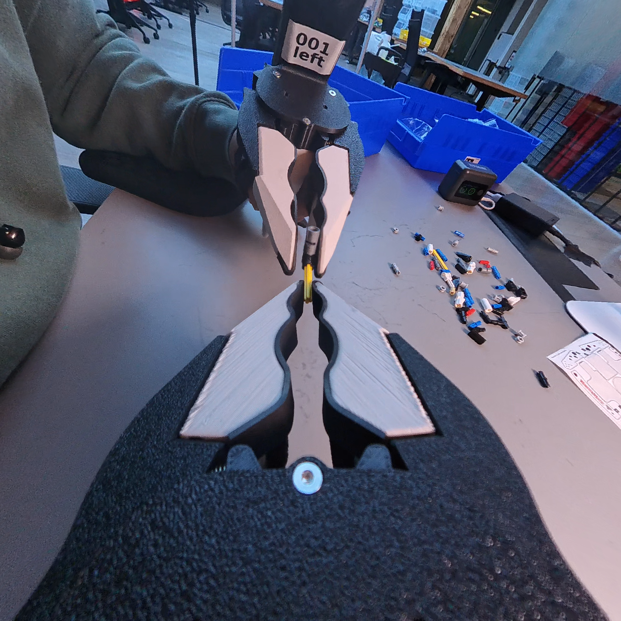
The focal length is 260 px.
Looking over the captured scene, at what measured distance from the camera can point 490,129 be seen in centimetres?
53.5

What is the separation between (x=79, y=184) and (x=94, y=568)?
0.394 metres

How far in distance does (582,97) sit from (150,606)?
5.956 metres

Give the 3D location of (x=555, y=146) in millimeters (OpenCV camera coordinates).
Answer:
(3633, -2429, 3864)

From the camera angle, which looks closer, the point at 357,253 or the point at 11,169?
the point at 11,169

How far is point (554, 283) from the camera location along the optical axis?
1.282 feet

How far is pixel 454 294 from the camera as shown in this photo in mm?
312

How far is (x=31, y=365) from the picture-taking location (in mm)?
160

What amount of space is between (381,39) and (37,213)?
269.6cm

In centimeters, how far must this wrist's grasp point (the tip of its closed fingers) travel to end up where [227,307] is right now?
10.0

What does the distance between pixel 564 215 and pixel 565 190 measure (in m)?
1.242

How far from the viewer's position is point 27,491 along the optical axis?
4.94 inches

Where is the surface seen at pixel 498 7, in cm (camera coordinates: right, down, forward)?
(353.2, -568.5, 488.5)

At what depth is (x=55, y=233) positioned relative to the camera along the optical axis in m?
0.201

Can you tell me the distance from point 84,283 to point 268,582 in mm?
244

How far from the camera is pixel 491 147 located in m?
0.566

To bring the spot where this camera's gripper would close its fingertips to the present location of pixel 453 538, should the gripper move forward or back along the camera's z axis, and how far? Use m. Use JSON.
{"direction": "back", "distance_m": 0.109}

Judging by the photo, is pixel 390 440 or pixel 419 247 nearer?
pixel 390 440

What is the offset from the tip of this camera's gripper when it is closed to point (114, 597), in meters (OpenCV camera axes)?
(-0.029, 0.056, -0.115)

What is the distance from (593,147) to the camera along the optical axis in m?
3.478

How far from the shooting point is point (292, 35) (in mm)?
172

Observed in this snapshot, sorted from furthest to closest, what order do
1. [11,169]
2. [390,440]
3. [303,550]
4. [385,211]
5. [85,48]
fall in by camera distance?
[385,211], [85,48], [11,169], [390,440], [303,550]

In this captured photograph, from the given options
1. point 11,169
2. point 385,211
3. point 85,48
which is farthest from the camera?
point 385,211

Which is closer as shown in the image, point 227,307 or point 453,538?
point 453,538

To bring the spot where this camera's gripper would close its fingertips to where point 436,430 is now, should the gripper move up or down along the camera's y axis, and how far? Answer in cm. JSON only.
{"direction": "down", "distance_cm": 4.4}

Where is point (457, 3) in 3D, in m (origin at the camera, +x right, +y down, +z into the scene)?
(2.155, -4.503, 3.820)

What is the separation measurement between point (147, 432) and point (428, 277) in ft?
1.066
